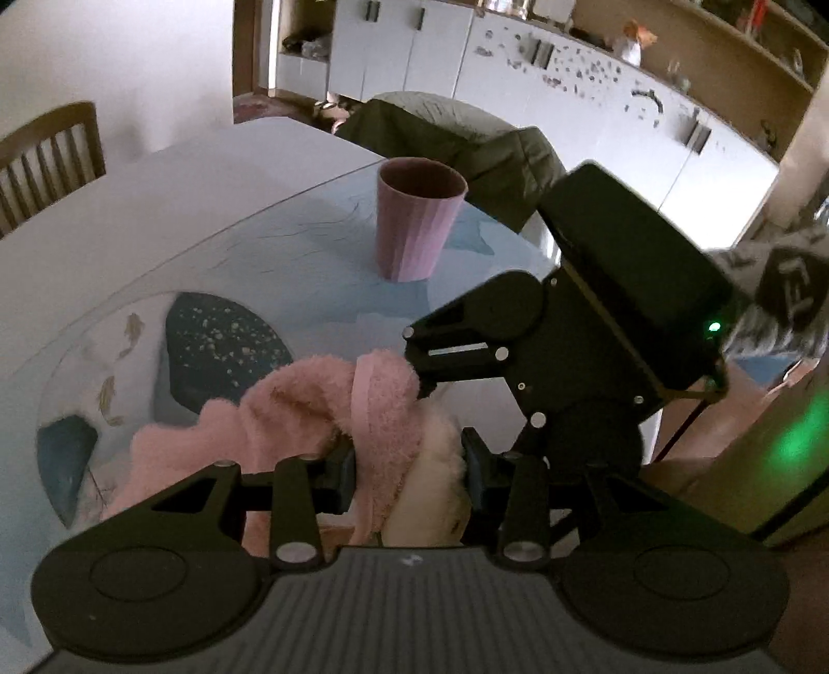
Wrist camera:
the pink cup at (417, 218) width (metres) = 0.069
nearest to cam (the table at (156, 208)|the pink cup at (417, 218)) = pink cup
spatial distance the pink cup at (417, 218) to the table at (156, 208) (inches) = 13.7
